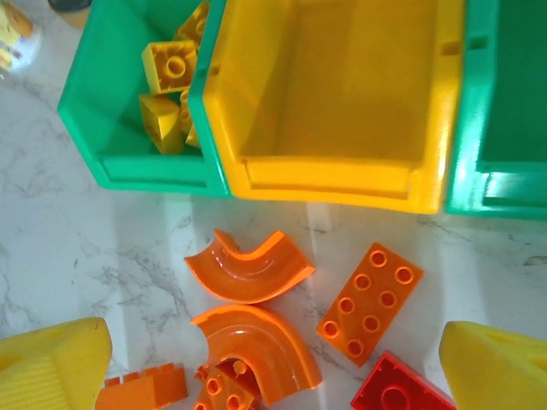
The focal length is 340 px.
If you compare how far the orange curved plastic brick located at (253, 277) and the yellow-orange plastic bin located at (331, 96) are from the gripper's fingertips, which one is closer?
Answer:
the orange curved plastic brick
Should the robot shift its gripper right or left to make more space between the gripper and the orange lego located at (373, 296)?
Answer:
left
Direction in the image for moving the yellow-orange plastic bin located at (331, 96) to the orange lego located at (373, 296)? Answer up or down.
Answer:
down
